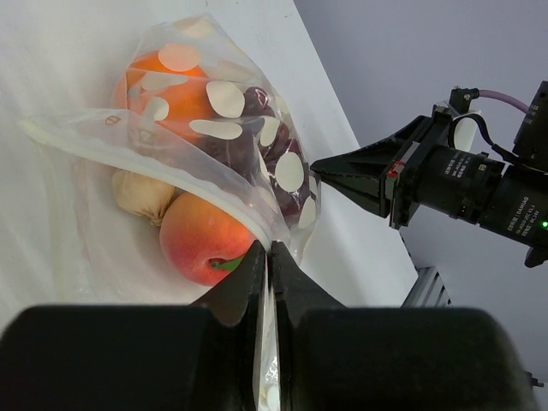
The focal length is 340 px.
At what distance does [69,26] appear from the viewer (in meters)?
0.265

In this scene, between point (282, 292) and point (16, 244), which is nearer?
point (282, 292)

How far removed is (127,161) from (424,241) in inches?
24.19

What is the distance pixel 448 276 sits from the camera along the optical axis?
0.639 m

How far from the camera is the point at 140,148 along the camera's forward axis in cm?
16.2

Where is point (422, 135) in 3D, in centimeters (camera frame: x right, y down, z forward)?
(13.4, -6.6, 30.2)

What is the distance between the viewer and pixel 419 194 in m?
0.294

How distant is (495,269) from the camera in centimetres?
59.0

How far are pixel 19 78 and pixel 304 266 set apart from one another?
11.84 inches

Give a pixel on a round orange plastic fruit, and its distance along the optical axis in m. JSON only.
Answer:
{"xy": [184, 101], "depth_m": 0.218}

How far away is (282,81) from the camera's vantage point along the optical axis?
0.458 meters

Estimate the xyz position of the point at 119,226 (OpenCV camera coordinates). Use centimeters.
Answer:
(-11.6, 1.3, 24.7)

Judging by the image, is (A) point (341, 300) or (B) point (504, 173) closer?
(B) point (504, 173)

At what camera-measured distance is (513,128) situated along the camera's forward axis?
507 mm

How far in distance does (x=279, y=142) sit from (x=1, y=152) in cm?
18.2

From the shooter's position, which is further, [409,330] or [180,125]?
[180,125]

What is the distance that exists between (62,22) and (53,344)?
31.7 cm

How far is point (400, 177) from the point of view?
10.85 inches

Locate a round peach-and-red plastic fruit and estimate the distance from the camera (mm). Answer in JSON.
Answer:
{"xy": [205, 244], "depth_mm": 218}
